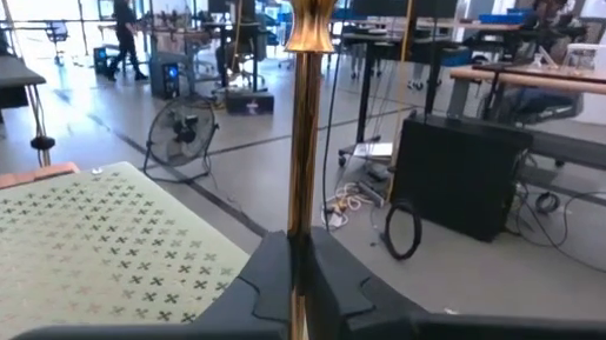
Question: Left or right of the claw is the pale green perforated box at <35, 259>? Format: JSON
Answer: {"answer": "left"}

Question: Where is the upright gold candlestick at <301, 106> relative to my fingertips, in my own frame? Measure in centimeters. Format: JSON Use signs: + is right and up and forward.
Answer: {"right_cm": 0.1, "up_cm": 4.0, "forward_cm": -0.4}

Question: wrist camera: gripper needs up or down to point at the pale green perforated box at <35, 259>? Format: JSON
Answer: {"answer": "down"}

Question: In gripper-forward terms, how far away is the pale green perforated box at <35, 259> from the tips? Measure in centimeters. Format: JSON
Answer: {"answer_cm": 9.3}

